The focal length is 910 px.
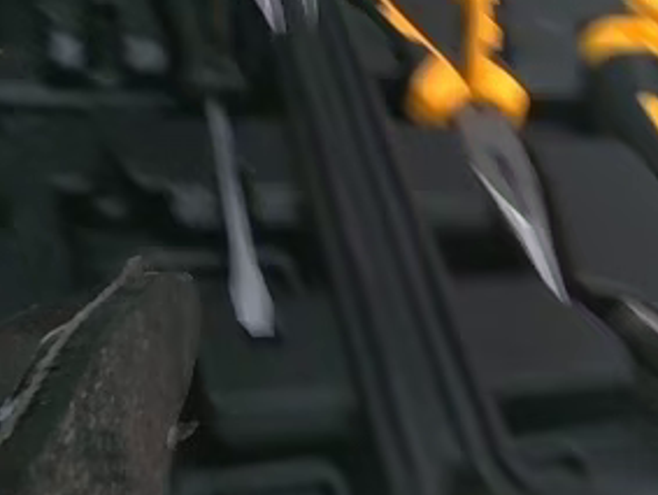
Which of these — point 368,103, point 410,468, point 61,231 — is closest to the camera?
point 410,468

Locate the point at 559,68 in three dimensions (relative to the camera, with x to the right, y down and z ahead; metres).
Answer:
(0.073, -0.058, 0.284)

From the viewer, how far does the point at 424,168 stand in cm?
24.1

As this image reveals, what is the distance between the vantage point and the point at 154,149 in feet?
0.758

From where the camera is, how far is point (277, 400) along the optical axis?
7.44 inches

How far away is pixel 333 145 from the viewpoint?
0.769ft

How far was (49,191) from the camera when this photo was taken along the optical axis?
217mm

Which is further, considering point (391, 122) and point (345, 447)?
point (391, 122)

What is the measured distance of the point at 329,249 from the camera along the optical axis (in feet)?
0.700

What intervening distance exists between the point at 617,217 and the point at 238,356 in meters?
0.107

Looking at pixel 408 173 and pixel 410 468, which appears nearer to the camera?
pixel 410 468

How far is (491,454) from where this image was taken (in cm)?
18.2

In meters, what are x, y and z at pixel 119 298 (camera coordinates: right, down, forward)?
(-0.019, 0.004, 0.086)

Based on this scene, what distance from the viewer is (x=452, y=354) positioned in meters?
0.197

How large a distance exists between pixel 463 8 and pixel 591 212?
3.87 inches

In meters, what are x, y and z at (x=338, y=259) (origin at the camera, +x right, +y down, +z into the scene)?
(0.002, 0.002, 0.212)

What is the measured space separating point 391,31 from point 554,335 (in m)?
0.115

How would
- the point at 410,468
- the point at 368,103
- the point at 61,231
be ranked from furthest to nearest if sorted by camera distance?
the point at 368,103, the point at 61,231, the point at 410,468

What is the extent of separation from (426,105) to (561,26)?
0.241 ft

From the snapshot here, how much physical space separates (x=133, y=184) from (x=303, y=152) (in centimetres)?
4.1

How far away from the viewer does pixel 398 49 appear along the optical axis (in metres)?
0.271

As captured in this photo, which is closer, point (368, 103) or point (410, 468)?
point (410, 468)

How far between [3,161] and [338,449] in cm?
10.3
